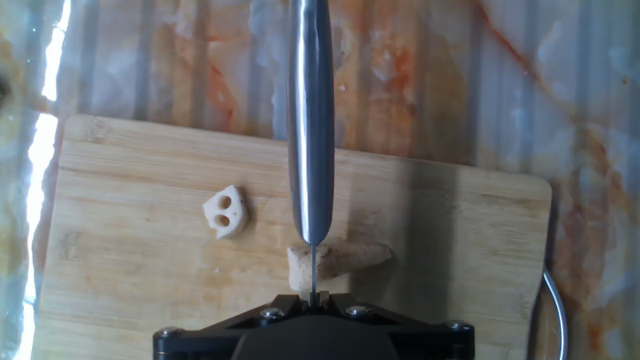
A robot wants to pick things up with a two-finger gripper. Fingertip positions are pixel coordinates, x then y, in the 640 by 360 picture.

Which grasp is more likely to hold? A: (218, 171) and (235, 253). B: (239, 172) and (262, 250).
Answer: A

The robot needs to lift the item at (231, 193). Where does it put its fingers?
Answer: [[220, 172], [239, 251]]

